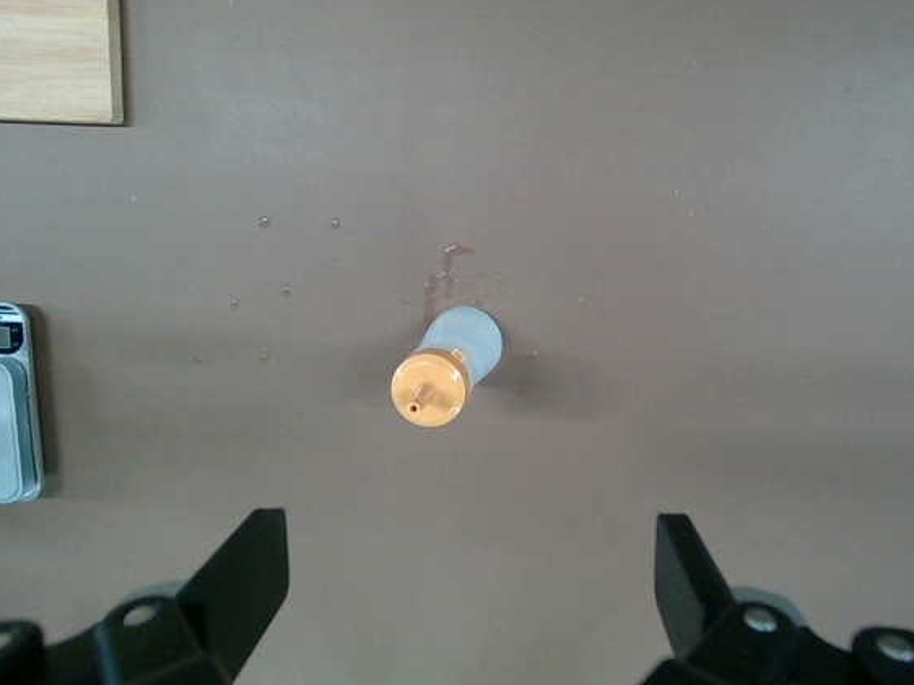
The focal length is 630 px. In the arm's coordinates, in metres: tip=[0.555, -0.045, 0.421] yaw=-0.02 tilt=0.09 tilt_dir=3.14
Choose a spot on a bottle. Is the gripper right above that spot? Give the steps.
Bottle: at (444, 371)
Where the gripper would land: (544, 307)
Offset right in the image ≈ -0.063 m
Offset up in the image ≈ -0.023 m
Image right, in the arm's axes = (cos(yaw), sin(yaw)) = (cos(-0.02), sin(-0.02)) = (1.000, -0.020)
Image up, in the arm's axes = (-sin(yaw), cos(yaw)) = (0.020, 1.000)
Move = offset right · image right + offset up · image up = -0.063 · (1.000, -0.020) + (-0.023) · (0.020, 1.000) = (-0.063, -0.022) m
New position = tip + move = (0.555, -0.045) + (-0.063, -0.022) = (0.492, -0.067) m
Distance to move = √((-0.063)² + (-0.022)²) = 0.067 m
Lined up (within 0.02 m)? 0.067 ≥ 0.02, so no
